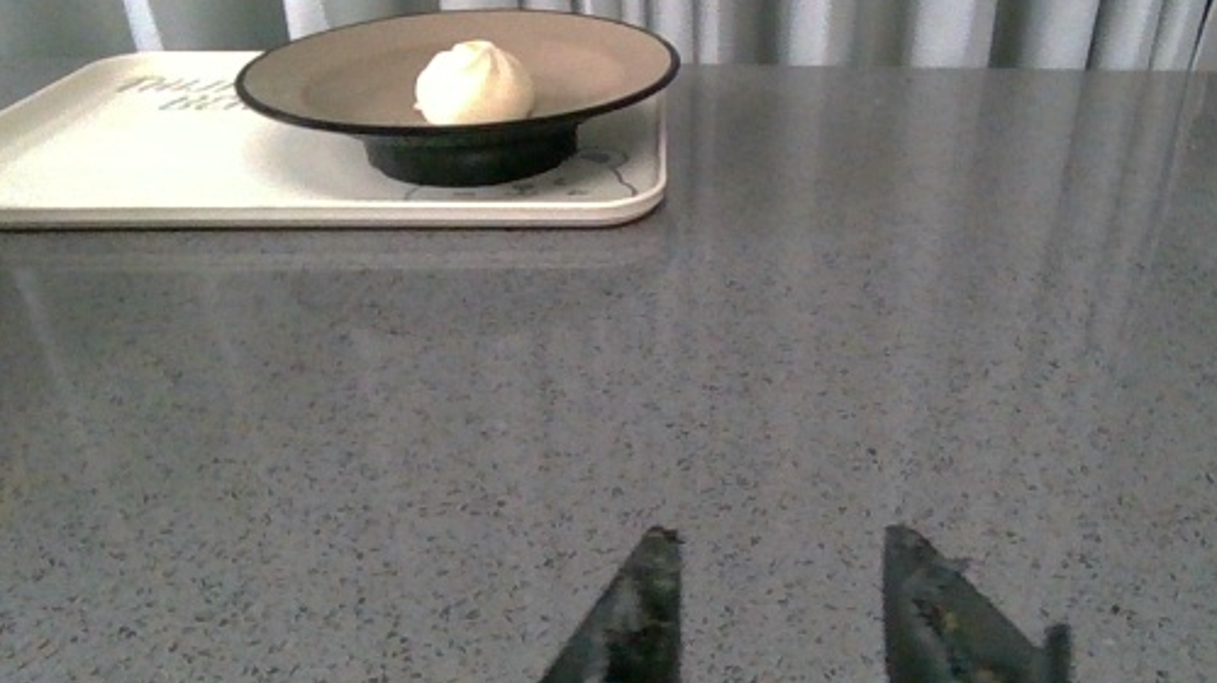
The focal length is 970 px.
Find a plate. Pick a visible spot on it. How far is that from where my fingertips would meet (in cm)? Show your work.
Where the fingertips would meet: at (757, 554), depth ≈ 10.0 cm
Plate: at (347, 79), depth ≈ 53.8 cm
Ahead = object depth - fingertip depth = 53.8 - 10.0 = 43.8 cm
Right of the fingertips ≈ -19.3 cm
Down from the fingertips ≈ -16.5 cm
Straight-line distance = sqrt(ahead^2 + right^2 + down^2) = sqrt(43.8^2 + (-19.3)^2 + (-16.5)^2) = 50.6 cm
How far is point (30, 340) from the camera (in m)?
0.362
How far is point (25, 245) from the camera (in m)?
0.434
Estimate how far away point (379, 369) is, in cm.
34.7
